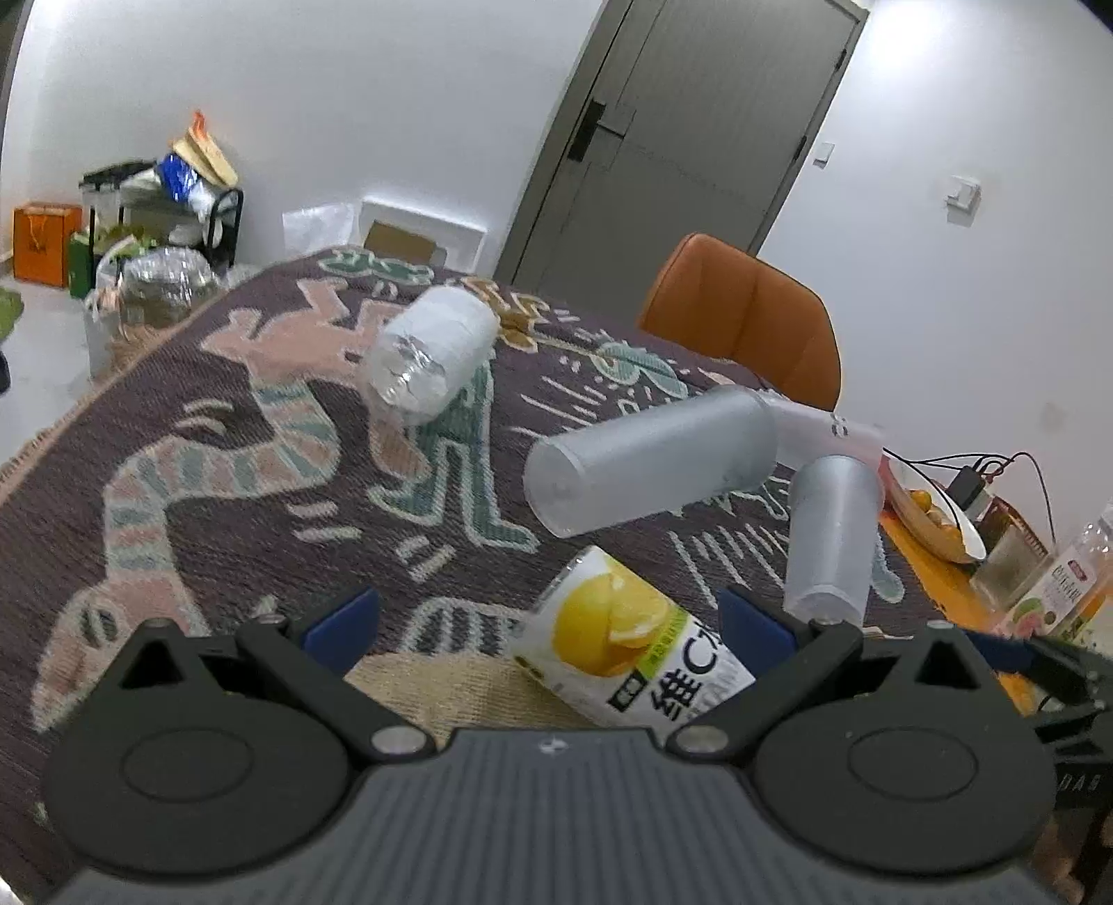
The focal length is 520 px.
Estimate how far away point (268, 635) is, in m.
0.08
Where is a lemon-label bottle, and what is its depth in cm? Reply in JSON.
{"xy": [627, 662], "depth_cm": 17.8}
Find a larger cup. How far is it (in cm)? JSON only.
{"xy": [654, 467], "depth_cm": 31.0}
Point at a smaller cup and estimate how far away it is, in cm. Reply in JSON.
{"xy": [832, 537], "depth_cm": 31.3}
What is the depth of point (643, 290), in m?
1.84
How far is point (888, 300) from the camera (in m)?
1.09
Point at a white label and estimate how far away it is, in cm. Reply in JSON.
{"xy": [432, 356], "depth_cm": 29.0}
